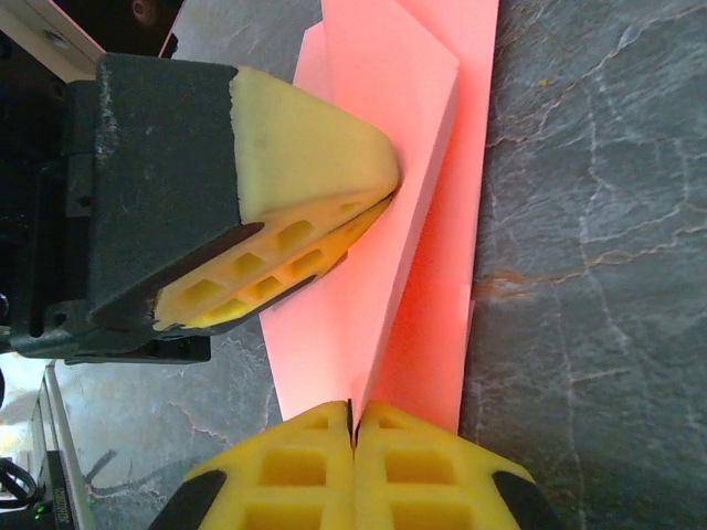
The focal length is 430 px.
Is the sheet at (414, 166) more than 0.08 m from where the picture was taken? Yes
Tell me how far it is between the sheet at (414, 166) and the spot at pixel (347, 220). 0.020 m
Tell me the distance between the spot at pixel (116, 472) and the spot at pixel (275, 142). 0.263 m
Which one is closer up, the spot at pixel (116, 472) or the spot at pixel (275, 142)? The spot at pixel (275, 142)
